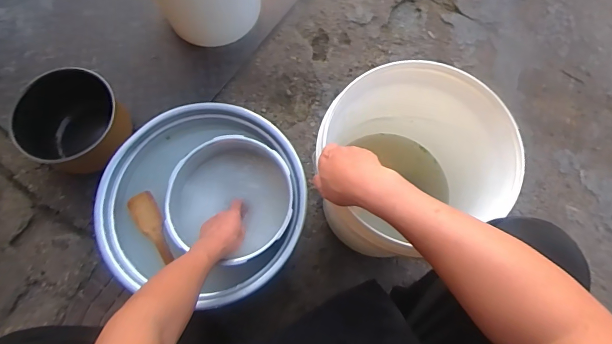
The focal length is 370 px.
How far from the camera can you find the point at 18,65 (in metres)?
1.038

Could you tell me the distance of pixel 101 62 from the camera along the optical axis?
3.632 feet

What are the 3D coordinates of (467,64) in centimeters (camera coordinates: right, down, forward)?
(45.0, -29.9, 104.7)

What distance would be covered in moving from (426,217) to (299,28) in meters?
0.806

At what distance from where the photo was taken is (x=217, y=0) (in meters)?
0.940

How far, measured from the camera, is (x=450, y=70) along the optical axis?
1.974 ft

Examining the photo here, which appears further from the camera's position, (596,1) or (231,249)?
(596,1)

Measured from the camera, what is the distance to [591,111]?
1003 millimetres

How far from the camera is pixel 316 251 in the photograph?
2.886ft

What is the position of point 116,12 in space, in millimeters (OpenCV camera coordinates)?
(-574, -484, 1136)

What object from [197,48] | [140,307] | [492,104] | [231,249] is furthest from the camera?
[197,48]

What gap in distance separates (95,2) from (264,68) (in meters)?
0.572

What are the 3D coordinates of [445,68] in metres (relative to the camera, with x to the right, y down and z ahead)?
(0.223, -0.165, 0.600)

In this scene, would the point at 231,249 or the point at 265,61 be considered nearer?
the point at 231,249

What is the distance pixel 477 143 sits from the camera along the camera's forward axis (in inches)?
26.21

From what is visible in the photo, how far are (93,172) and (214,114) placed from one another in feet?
1.120

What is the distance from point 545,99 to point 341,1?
624mm

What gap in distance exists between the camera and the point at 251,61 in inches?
40.94

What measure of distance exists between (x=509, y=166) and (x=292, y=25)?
71.6cm

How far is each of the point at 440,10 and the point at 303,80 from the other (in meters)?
0.457

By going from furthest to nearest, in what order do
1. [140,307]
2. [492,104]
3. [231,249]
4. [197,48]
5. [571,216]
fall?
[197,48] → [571,216] → [231,249] → [492,104] → [140,307]

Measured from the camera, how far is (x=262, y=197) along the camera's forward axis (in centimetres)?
84.1

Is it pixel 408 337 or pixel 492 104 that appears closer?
pixel 408 337
